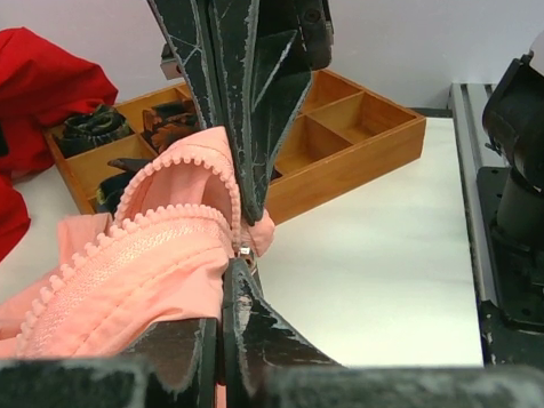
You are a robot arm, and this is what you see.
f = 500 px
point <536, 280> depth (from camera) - 389mm
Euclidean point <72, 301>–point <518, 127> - 341mm
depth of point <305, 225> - 473mm
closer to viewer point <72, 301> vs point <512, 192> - point <72, 301>
